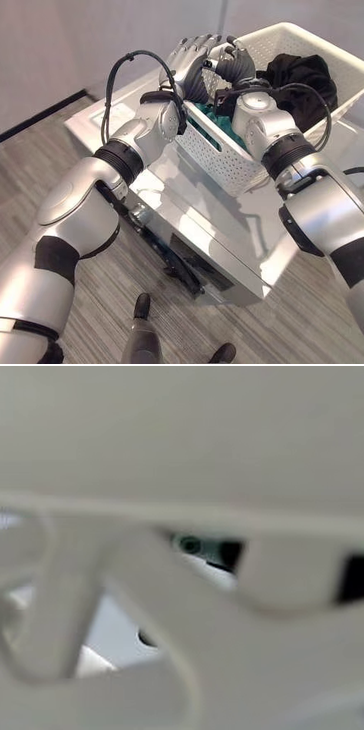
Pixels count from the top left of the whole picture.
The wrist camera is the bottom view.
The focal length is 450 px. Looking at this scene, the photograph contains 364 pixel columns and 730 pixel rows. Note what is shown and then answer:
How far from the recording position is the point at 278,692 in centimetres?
6.6

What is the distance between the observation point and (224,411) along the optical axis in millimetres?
100

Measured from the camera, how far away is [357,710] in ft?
0.215

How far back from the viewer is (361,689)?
6.5 centimetres

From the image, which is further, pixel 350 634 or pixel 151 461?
pixel 151 461

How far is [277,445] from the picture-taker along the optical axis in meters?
0.100

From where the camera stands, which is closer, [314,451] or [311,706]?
[311,706]

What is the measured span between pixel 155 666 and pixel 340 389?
59 mm

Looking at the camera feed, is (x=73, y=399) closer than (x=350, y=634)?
No

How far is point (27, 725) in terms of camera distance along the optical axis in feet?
0.341

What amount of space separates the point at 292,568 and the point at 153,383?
0.163 feet

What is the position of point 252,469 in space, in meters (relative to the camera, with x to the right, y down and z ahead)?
(0.014, -0.015, 0.102)

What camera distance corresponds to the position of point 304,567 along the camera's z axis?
0.078 m

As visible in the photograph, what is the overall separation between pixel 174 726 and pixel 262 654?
1.7 cm

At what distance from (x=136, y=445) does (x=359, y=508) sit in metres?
0.046

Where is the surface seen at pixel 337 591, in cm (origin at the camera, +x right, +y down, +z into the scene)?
(2.4, 0.8, 7.9)

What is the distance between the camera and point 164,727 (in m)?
0.067

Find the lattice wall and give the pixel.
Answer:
(50, 697)
